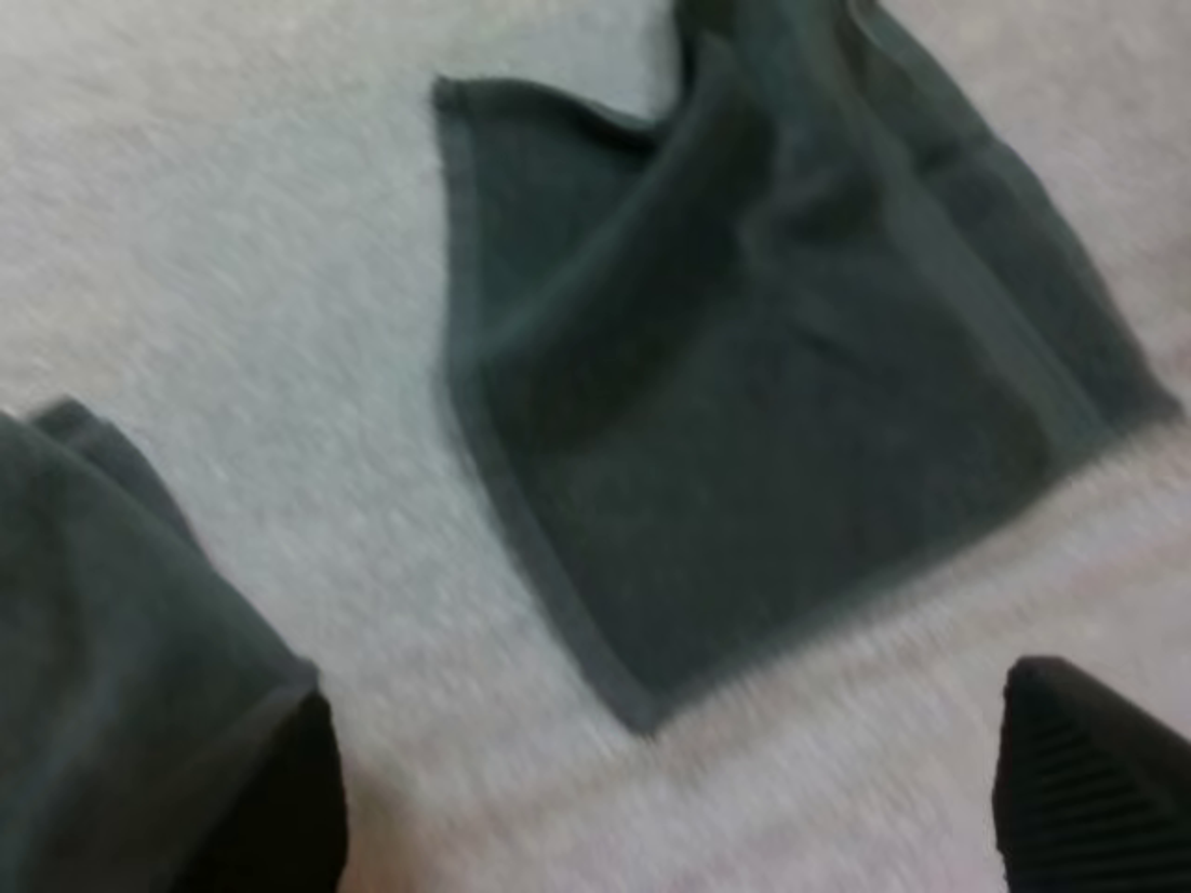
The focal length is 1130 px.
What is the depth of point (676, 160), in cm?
48.4
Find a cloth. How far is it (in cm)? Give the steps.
Pixel: (784, 335)
Opposite edges: (634, 120), (903, 579)
Size in pixels = sqrt((903 - 634)^2 + (579 - 120)^2) = 532 px
Physical size: about 22.5 cm
Distance from the camera = focal length * physical size / size in pixels = 1130 * 22.5 / 532 = 47.8 cm
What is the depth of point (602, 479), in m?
0.43
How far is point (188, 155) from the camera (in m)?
0.47
